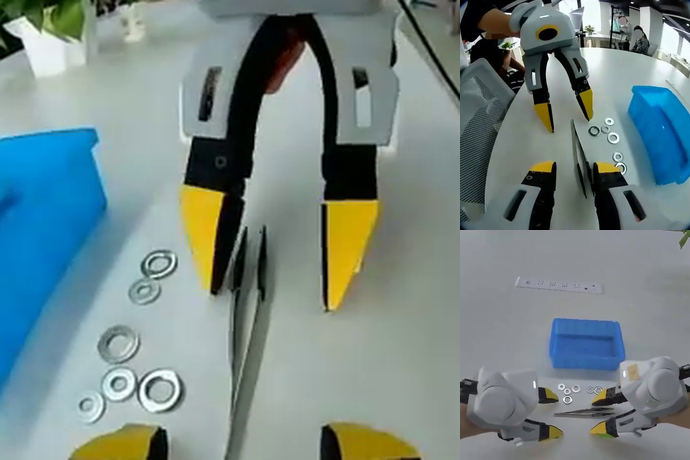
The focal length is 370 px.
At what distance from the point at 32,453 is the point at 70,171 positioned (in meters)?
0.14

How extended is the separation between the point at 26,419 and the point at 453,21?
6.21 metres

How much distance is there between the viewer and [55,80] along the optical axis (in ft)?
1.75

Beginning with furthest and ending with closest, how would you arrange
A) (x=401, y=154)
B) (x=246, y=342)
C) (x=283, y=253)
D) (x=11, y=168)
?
(x=401, y=154), (x=11, y=168), (x=283, y=253), (x=246, y=342)

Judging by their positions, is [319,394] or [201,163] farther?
[201,163]

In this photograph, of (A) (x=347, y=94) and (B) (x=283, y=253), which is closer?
(A) (x=347, y=94)

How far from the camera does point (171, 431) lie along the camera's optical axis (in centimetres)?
12.1

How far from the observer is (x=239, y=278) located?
17.5cm

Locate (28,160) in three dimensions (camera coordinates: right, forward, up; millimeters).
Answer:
(-139, 225, 50)

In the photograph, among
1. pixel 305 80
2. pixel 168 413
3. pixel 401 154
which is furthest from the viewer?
pixel 305 80

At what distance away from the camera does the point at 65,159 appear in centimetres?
18.0

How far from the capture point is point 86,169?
0.20 m

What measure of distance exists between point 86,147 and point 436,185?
22.4 cm

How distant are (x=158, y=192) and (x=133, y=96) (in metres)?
0.21

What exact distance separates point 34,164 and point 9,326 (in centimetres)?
12.5

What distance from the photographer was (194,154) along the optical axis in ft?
0.52

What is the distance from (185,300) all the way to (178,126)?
19.2cm

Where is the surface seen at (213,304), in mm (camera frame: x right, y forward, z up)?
(-8, 166, -34)

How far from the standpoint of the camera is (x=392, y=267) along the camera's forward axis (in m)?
0.17

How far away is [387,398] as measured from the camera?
0.12m

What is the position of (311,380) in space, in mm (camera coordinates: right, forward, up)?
(31, 132, -58)

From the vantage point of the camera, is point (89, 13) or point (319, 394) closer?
point (319, 394)

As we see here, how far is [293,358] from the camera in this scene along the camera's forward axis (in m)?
0.14
